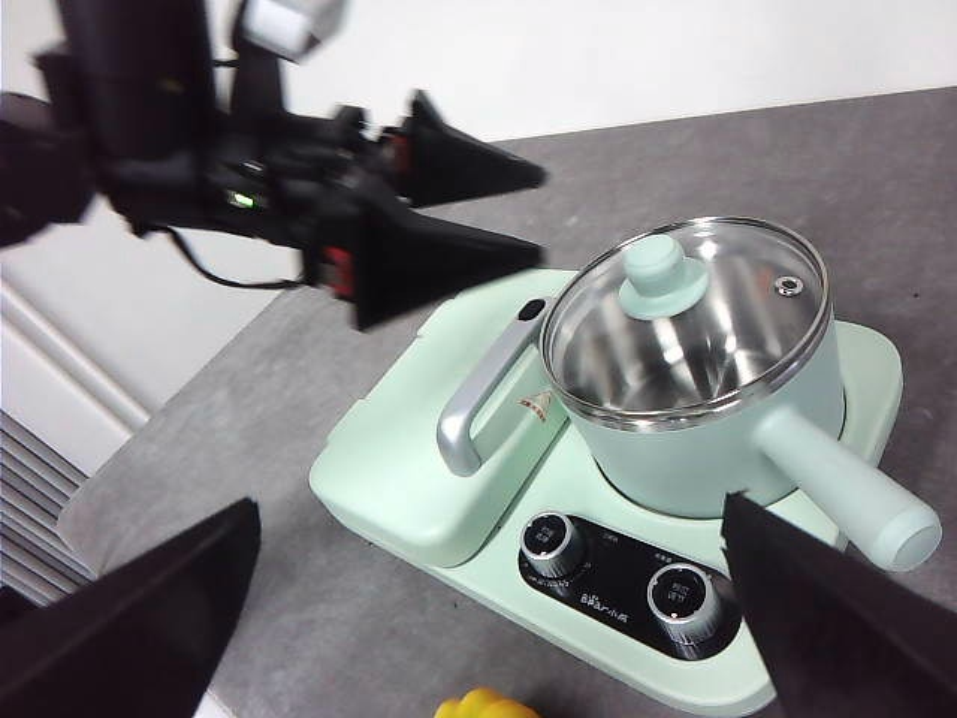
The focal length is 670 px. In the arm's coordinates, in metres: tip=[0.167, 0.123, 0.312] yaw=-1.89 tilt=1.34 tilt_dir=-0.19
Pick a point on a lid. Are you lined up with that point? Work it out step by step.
Lid: pixel (699, 314)
Going straight down, the gripper lands: below the picture
Gap right in the picture ≈ 0.055 m
Gap up in the picture ≈ 0.222 m
Picture right, in the arm's axes = (cos(yaw), sin(yaw)) = (cos(-1.89), sin(-1.89)) = (-0.314, -0.949)
Picture up, in the arm's axes = (-sin(yaw), cos(yaw)) = (0.949, -0.314)
Move = gap right × picture right + gap up × picture up = 0.055 × (-0.314, -0.949) + 0.222 × (0.949, -0.314) = (0.193, -0.122) m
Goal = tip + move = (0.167, 0.123) + (0.193, -0.122) = (0.360, 0.001) m
Length of the move = √(0.193² + (-0.122)²) = 0.228 m
Lined up (within 0.02 m)? 0.228 ≥ 0.02, so no
